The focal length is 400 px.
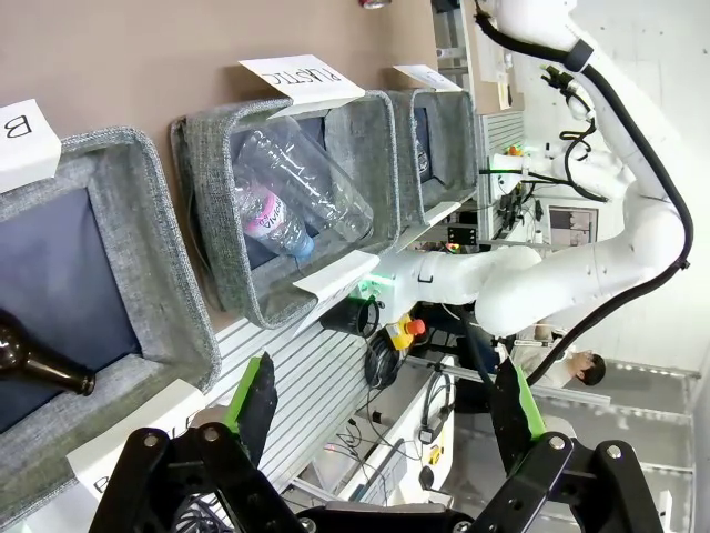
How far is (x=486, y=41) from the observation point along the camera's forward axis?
136.4 centimetres

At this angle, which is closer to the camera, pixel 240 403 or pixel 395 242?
pixel 240 403

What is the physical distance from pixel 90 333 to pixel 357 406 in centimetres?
70.0

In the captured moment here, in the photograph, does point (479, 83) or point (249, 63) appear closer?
point (249, 63)

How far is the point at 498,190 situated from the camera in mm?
1543

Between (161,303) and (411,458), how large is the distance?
35.40 inches

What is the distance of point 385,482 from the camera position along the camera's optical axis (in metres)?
0.92

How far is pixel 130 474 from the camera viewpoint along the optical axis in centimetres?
8.1

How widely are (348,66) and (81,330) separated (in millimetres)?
502

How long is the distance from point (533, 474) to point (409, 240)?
542mm

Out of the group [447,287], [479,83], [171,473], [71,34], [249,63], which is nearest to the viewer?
[171,473]

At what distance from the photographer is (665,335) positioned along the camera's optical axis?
2.08 metres

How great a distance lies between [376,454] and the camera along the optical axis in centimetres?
92.2

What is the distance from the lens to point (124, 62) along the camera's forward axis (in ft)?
1.02

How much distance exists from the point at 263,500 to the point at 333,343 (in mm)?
742

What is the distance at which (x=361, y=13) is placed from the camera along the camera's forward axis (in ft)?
1.81

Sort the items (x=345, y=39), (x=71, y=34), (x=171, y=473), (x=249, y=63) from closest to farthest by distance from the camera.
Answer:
(x=171, y=473) → (x=71, y=34) → (x=249, y=63) → (x=345, y=39)

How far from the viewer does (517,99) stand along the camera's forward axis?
1748 mm

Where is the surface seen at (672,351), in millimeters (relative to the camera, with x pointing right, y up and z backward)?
(2223, -519, -2066)

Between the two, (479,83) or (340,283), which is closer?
(340,283)

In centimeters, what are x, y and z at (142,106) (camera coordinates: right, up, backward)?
(-20.0, 16.6, -33.6)

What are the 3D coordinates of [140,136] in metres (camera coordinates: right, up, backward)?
(-0.151, 0.102, -0.257)

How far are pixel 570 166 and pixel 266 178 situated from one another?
128.0 centimetres
